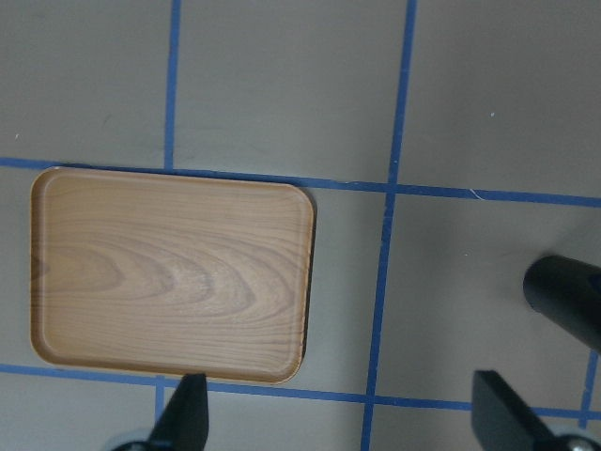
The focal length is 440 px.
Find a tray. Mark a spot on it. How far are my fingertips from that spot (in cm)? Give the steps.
Where the fingertips would meet: pixel (336, 383), depth ≈ 16.0 cm
Tray: pixel (176, 274), depth ≈ 47.8 cm
Ahead = object depth - fingertip depth = 47.8 - 16.0 = 31.8 cm
Right of the fingertips ≈ -15.2 cm
Down from the fingertips ≈ -0.5 cm
Straight-line distance = √(ahead² + right² + down²) = √(31.8² + (-15.2)² + (-0.5)²) = 35.2 cm
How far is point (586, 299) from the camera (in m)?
0.368
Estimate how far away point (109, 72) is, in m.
0.461
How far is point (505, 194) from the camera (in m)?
0.461
